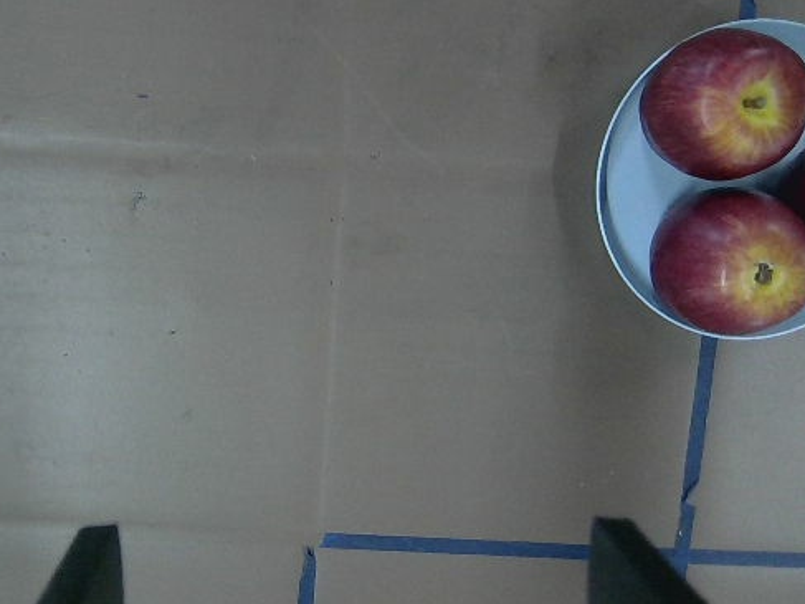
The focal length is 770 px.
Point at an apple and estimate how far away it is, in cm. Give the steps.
Location: (726, 105)
Edges: (674, 50), (780, 156)
Apparent size = √((780 - 674)² + (156 - 50)²) = 150 px
Real size ≈ 7.6 cm
Depth = focal length · real size / apparent size = 770 · 7.6 / 150 = 39.0 cm
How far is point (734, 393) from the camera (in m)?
0.473
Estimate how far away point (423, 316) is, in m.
0.466
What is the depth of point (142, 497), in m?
0.479
